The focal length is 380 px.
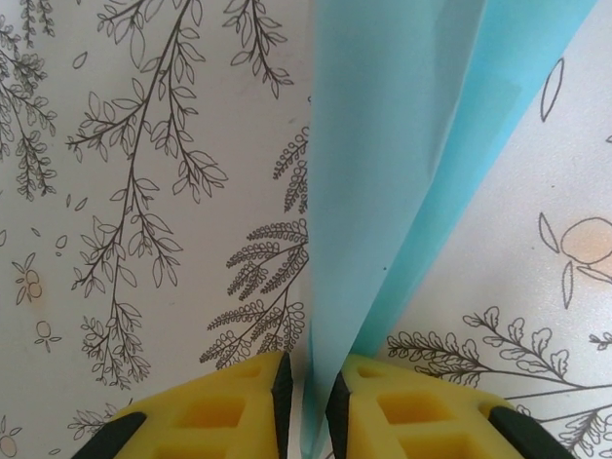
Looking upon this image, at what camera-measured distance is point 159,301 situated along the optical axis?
10.4 centimetres

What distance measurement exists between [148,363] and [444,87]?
0.343 feet

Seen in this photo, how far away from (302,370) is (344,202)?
0.04m

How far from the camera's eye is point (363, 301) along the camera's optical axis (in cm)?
8.7

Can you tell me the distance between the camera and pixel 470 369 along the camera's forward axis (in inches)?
3.26

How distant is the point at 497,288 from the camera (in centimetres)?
7.8

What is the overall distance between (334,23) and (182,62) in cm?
3.7

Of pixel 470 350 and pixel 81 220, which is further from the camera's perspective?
pixel 81 220

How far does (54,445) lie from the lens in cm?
12.6

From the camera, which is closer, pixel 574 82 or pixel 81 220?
pixel 574 82

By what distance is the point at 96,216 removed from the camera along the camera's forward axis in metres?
0.10

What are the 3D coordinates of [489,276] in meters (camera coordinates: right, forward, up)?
(0.038, 0.078, -0.010)

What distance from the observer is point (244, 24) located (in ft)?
0.28

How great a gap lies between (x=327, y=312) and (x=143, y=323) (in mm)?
54

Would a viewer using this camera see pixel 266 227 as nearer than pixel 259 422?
No

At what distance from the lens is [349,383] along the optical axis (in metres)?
0.08

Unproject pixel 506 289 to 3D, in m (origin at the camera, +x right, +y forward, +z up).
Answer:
(0.042, 0.078, -0.013)

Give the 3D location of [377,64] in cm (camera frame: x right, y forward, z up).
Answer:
(1.5, 7.8, 3.4)

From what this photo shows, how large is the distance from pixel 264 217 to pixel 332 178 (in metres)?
0.02

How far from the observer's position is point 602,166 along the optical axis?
6.9 cm

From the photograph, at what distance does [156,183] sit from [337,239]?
0.05 meters
